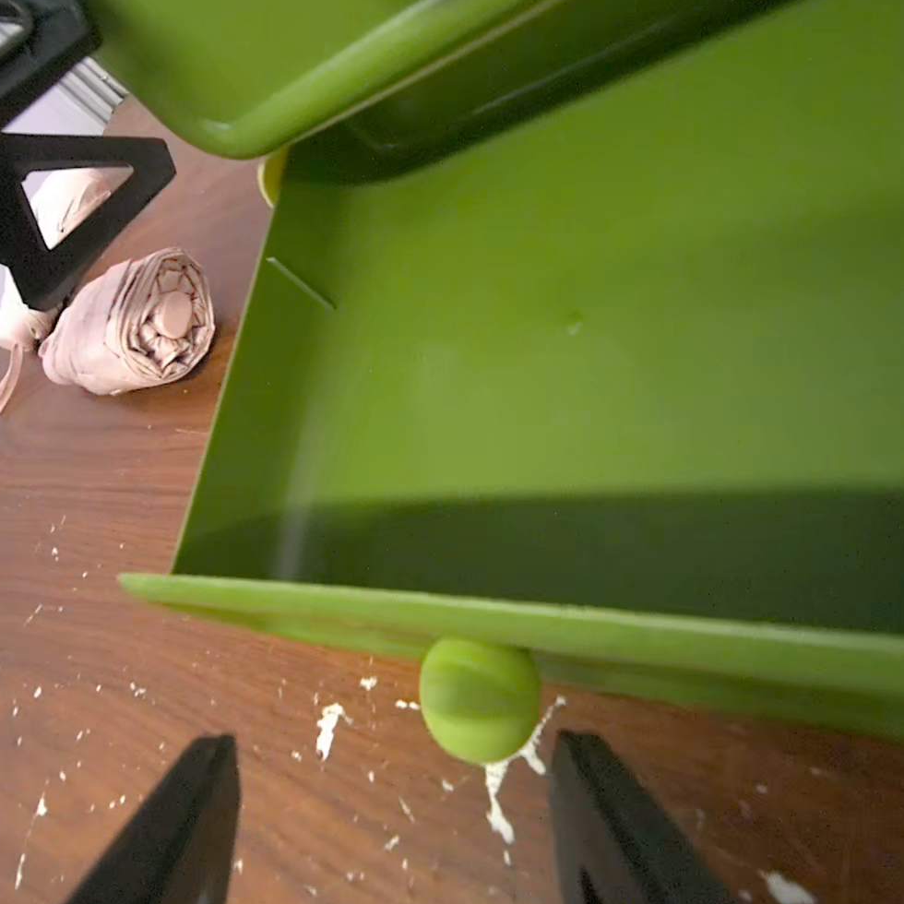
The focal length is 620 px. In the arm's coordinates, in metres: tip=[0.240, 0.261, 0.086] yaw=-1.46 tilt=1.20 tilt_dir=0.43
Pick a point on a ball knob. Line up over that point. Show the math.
Ball knob: at (477, 698)
Spot straight below the gripper: (562, 813)
Offset right in the image ≈ 0.009 m, after correcting for the viewing angle (in raw pixels, the point is left of the landing spot)
Offset up in the image ≈ 0.012 m
Image right, in the arm's axes = (cos(yaw), sin(yaw)) = (cos(-1.46), sin(-1.46)) = (0.111, -0.994)
Image up, in the arm's axes = (-sin(yaw), cos(yaw)) = (0.994, 0.111)
Move = offset right × image right + offset up × image up = 0.009 × (0.111, -0.994) + 0.012 × (0.994, 0.111) = (0.013, -0.008) m
Goal = tip + move = (0.240, 0.261) + (0.013, -0.008) = (0.253, 0.253) m
Length of the move = √(0.013² + (-0.008)²) = 0.015 m
Already lined up (within 0.02 m)? 0.015 < 0.02, so yes
